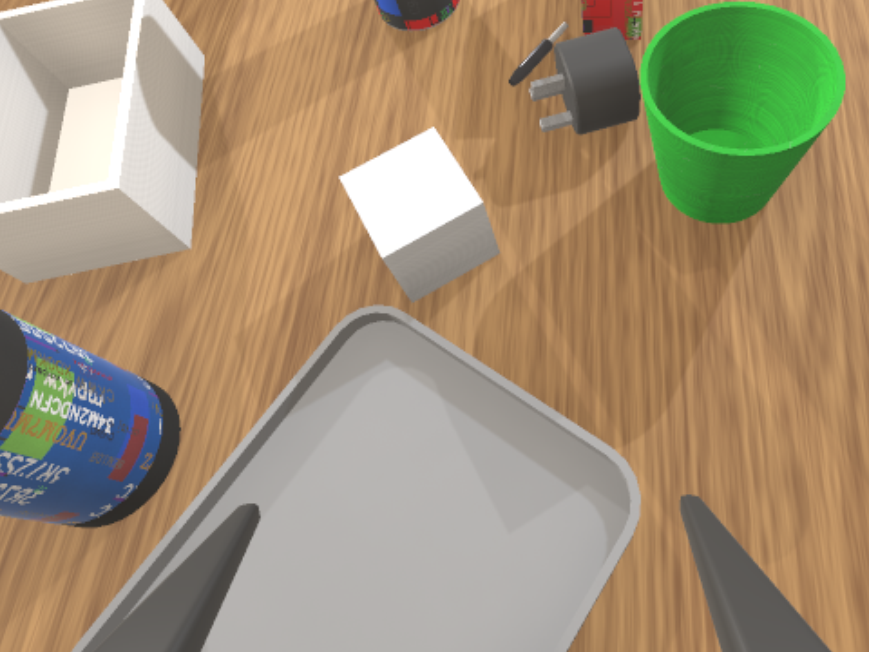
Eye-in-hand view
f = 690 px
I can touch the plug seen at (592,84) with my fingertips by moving 46 mm to the right, 37 mm up and 250 mm forward.
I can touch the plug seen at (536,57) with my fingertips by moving 20 mm to the right, 43 mm up and 314 mm forward.
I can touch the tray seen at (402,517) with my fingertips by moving 40 mm to the left, 128 mm down and 136 mm forward.
